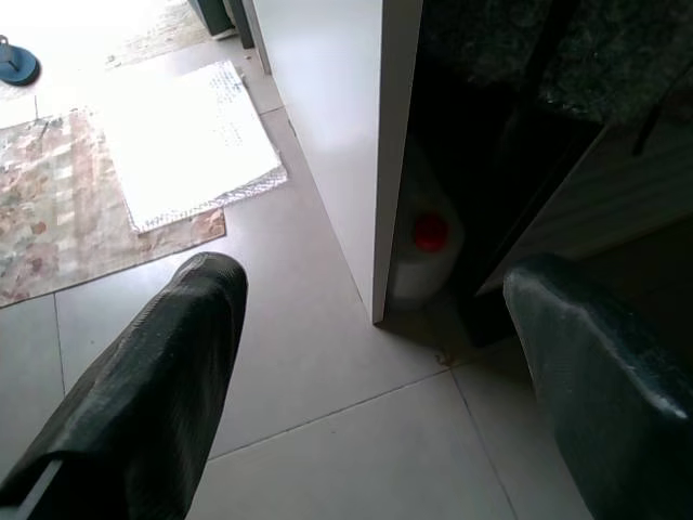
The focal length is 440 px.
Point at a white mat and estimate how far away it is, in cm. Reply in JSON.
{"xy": [183, 142], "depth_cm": 85.8}
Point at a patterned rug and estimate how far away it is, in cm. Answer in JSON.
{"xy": [64, 206], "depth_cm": 82.3}
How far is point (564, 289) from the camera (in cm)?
8.0
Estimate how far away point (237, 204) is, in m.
0.805
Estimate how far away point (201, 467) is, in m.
0.076
